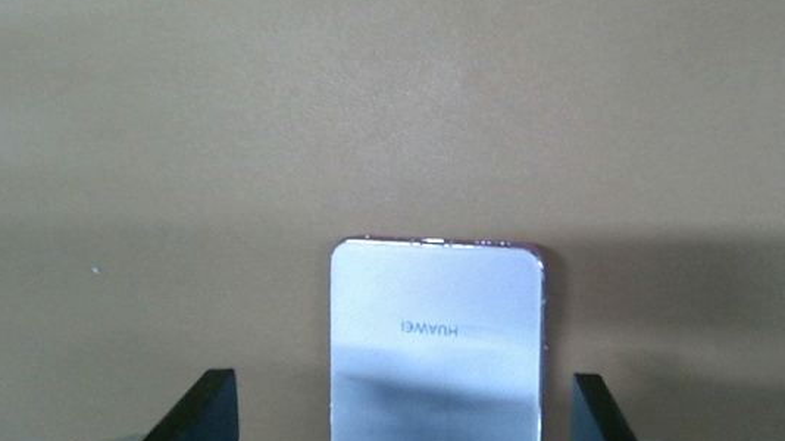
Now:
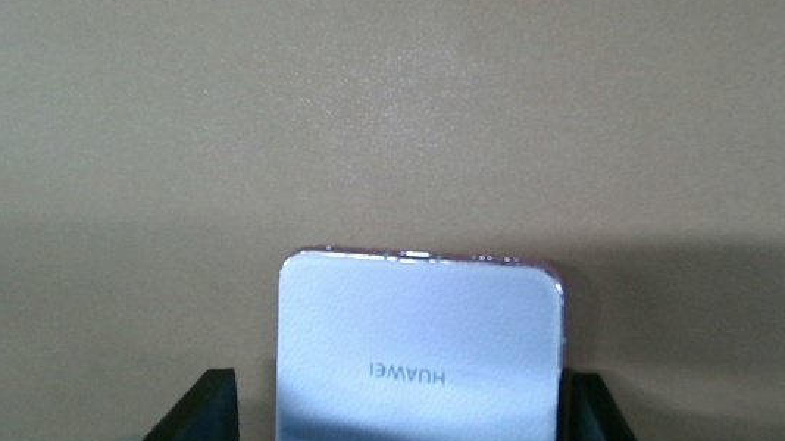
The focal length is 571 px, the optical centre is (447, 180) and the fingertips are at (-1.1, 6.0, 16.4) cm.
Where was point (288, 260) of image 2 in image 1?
[338, 247]
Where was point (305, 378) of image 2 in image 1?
[352, 335]
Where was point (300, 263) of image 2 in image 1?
[347, 249]
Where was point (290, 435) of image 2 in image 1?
[341, 385]
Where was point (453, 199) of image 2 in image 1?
[461, 197]
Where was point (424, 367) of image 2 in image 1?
[442, 323]
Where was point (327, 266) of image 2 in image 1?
[367, 251]
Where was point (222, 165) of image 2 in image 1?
[280, 174]
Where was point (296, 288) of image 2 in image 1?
[344, 268]
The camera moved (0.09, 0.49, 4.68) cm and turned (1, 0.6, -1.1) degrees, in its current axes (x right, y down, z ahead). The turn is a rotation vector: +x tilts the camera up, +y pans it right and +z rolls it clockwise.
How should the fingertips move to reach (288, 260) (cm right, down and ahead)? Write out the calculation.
Match in image 1: (338, 247)
Lens distortion: small
Corrected for the turn = (338, 247) rotated by (-1, -0.6, 1.1) degrees = (330, 255)
Shift in x = 330 - 288 = 42 px
Pixels from centre = 330 - 447 = -117 px
Depth = (focal length × move right - pixels from centre × move ahead) / shift = (571 × 0.09 - (-117) × 4.68) / 42 = (51.39 - (-547.56)) / 42 = 598.95 / 42 = 14.3 cm
Right of the camera = (x - centre x) × depth / focal length = (288 - 447) × 14.3 / 571 = -4.0 cm
Down from the camera = (y - centre y) × depth / focal length = (260 - 180) × 14.3 / 571 = 2.0 cm
From the fingertips = (right, down, depth) - fingertips = (-4.0, 2.0, 14.3) - (-1.1, 6.0, 16.4) = (-2.9, -4.0, -2.1) cm
Between the fingers? no
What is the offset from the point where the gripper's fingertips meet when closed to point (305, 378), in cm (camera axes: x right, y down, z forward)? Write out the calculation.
Match in image 1: (352, 335)
Lens distortion: small
Corrected for the turn = (352, 335) rotated by (-1, -0.6, 1.1) degrees = (342, 344)
Shift in x = 342 - 305 = 37 px
Pixels from centre = 342 - 447 = -105 px
Depth = (focal length × move right - pixels from centre × move ahead) / shift = (571 × 0.09 - (-105) × 4.68) / 37 = (51.39 - (-491.4)) / 37 = 542.79 / 37 = 14.7 cm
Right of the camera = (x - centre x) × depth / focal length = (305 - 447) × 14.7 / 571 = -3.7 cm
Down from the camera = (y - centre y) × depth / focal length = (378 - 180) × 14.7 / 571 = 5.1 cm
From the fingertips = (right, down, depth) - fingertips = (-3.7, 5.1, 14.7) - (-1.1, 6.0, 16.4) = (-2.6, -0.9, -1.7) cm
Between the fingers? maybe
